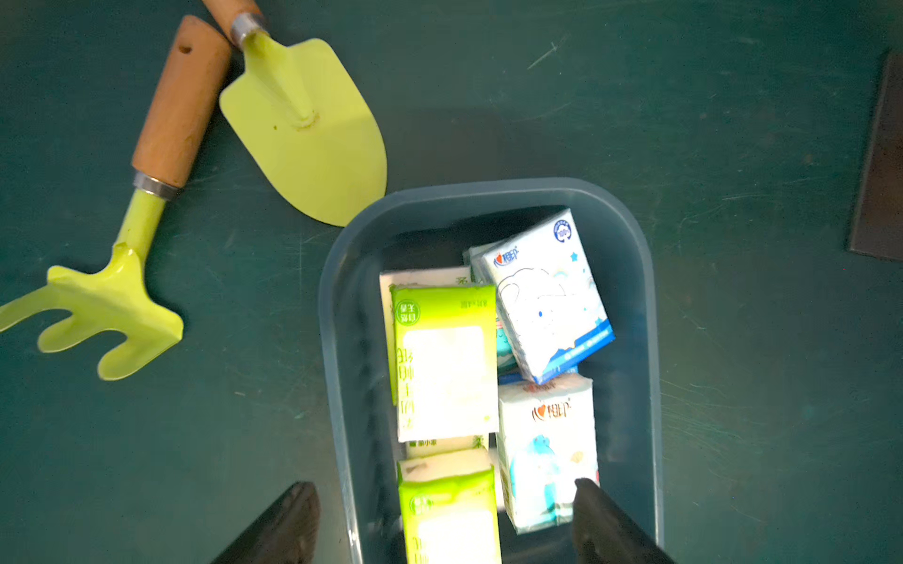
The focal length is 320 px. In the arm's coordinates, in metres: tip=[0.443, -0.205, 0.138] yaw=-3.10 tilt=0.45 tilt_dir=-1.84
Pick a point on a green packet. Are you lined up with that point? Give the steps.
Green packet: at (445, 361)
Going straight down, the gripper lands at: (427, 398)
Error right in the picture ≈ 0.009 m
Error up in the picture ≈ 0.018 m
Picture right, in the arm's axes = (cos(yaw), sin(yaw)) = (cos(-3.10), sin(-3.10)) = (-0.999, -0.042)
Picture up, in the arm's axes = (-sin(yaw), cos(yaw)) = (0.042, -0.999)
Move = error right × picture right + error up × picture up = 0.009 × (-0.999, -0.042) + 0.018 × (0.042, -0.999) = (-0.008, -0.018) m
Target = tip + move = (0.443, -0.205) + (-0.008, -0.018) = (0.435, -0.223) m
Length of the move = √((-0.008)² + (-0.018)²) = 0.01970 m
Lined up (within 0.02 m)? 0.01970 < 0.02, so yes
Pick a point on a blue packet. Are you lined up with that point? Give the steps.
Blue packet: at (547, 449)
Going straight down, the gripper lands at: (427, 398)
Error right in the picture ≈ 0.065 m
Error up in the picture ≈ -0.031 m
Picture right, in the arm's axes = (cos(yaw), sin(yaw)) = (cos(-3.10), sin(-3.10)) = (-0.999, -0.042)
Picture up, in the arm's axes = (-sin(yaw), cos(yaw)) = (0.042, -0.999)
Move = error right × picture right + error up × picture up = 0.065 × (-0.999, -0.042) + (-0.031) × (0.042, -0.999) = (-0.066, 0.028) m
Target = tip + move = (0.443, -0.205) + (-0.066, 0.028) = (0.377, -0.177) m
Length of the move = √((-0.066)² + 0.028²) = 0.072 m
Lined up (within 0.02 m)? 0.072 ≥ 0.02, so no
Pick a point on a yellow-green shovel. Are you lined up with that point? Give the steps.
Yellow-green shovel: at (302, 132)
Going straight down, the gripper lands at: (427, 398)
Error right in the picture ≈ -0.068 m
Error up in the picture ≈ 0.136 m
Picture right, in the arm's axes = (cos(yaw), sin(yaw)) = (cos(-3.10), sin(-3.10)) = (-0.999, -0.042)
Picture up, in the arm's axes = (-sin(yaw), cos(yaw)) = (0.042, -0.999)
Move = error right × picture right + error up × picture up = -0.068 × (-0.999, -0.042) + 0.136 × (0.042, -0.999) = (0.074, -0.133) m
Target = tip + move = (0.443, -0.205) + (0.074, -0.133) = (0.517, -0.338) m
Length of the move = √(0.074² + (-0.133)²) = 0.152 m
Lined up (within 0.02 m)? 0.152 ≥ 0.02, so no
